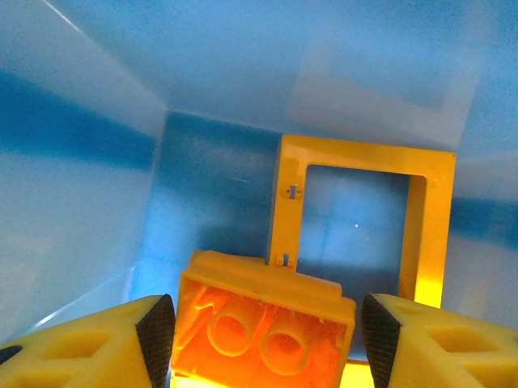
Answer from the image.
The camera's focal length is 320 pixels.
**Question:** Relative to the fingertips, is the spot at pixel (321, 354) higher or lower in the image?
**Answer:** Lower

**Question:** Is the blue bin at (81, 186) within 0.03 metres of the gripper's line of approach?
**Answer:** No

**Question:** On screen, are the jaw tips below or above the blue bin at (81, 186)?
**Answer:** Below

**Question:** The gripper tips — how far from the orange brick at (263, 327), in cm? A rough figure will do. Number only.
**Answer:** 1

